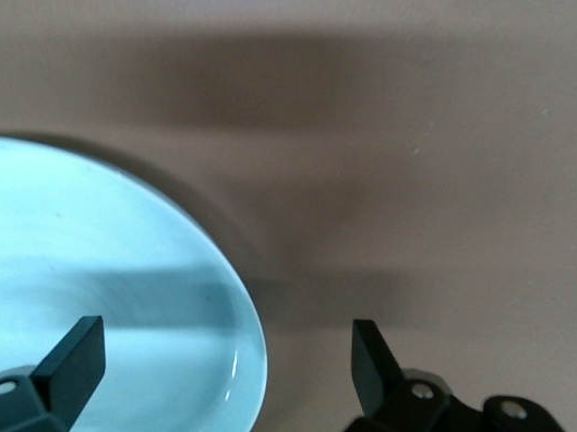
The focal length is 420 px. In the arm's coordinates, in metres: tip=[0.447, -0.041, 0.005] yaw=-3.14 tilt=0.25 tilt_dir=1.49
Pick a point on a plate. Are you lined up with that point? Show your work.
Plate: at (33, 237)
Where the gripper would land: (233, 314)
Gap right in the picture ≈ -0.077 m
Gap up in the picture ≈ 0.035 m
Picture right, in the arm's axes = (cos(yaw), sin(yaw)) = (cos(-3.14), sin(-3.14)) = (-1.000, -0.002)
Picture up, in the arm's axes = (-sin(yaw), cos(yaw)) = (0.002, -1.000)
Move = gap right * picture right + gap up * picture up = -0.077 * (-1.000, -0.002) + 0.035 * (0.002, -1.000) = (0.077, -0.035) m
Target = tip + move = (0.447, -0.041) + (0.077, -0.035) = (0.524, -0.076) m
Length of the move = sqrt(0.077^2 + (-0.035)^2) = 0.085 m
Lined up (within 0.02 m)? 0.085 >= 0.02, so no
